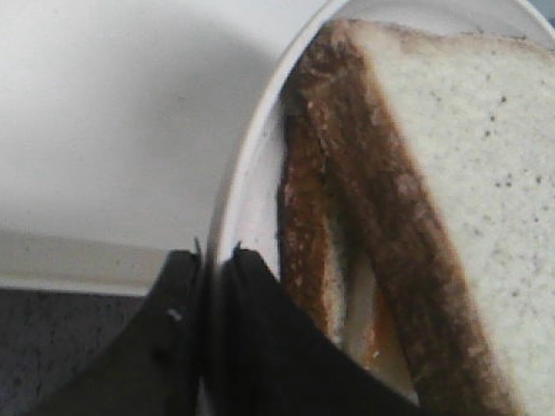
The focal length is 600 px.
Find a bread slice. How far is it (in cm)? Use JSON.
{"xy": [464, 141], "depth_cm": 14.5}
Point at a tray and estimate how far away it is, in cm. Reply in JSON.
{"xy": [45, 94], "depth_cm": 23.0}
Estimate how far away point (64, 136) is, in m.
0.232
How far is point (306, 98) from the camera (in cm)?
15.0
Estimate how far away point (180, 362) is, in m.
0.082
